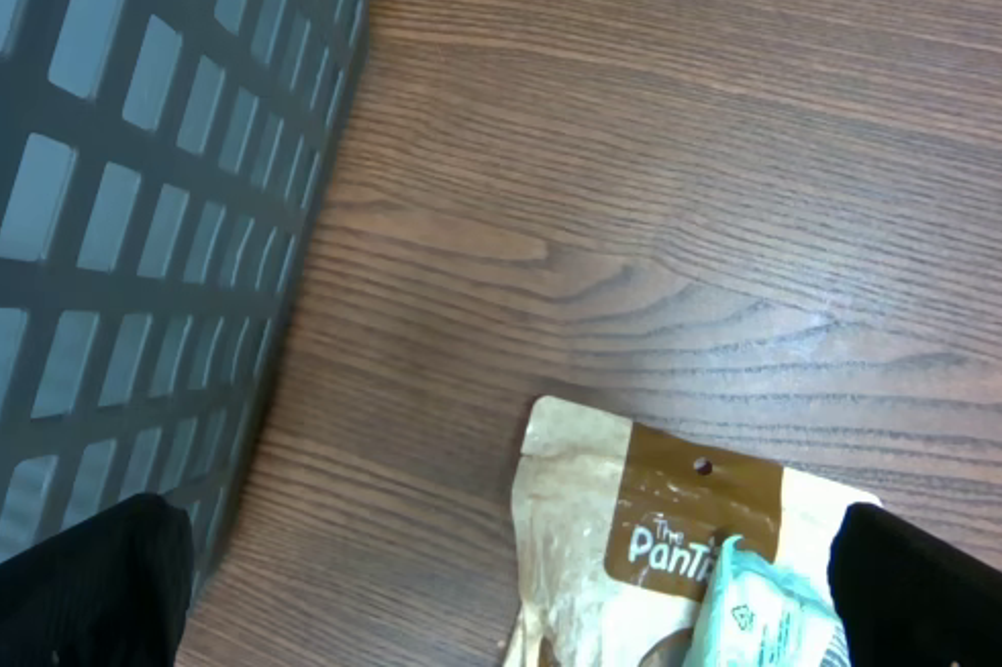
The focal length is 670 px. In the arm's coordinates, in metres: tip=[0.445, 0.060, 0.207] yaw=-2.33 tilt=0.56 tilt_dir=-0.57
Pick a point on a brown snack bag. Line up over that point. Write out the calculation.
Brown snack bag: pixel (633, 496)
Going straight down, the gripper lands at: (551, 421)
Gap right in the image ≈ 0.034 m
Gap up in the image ≈ -0.028 m
Image right, in the arm's axes = (cos(yaw), sin(yaw)) = (cos(-2.33), sin(-2.33)) = (-0.688, -0.725)
Image up, in the arm's axes = (-sin(yaw), cos(yaw)) = (0.725, -0.688)
Move = gap right · image right + gap up · image up = 0.034 · (-0.688, -0.725) + (-0.028) · (0.725, -0.688) = (-0.044, -0.005) m
New position = tip + move = (0.445, 0.060) + (-0.044, -0.005) = (0.401, 0.055) m
Length of the move = √((-0.044)² + (-0.005)²) = 0.044 m
Lined up already (within 0.02 m)? 0.044 ≥ 0.02, so no
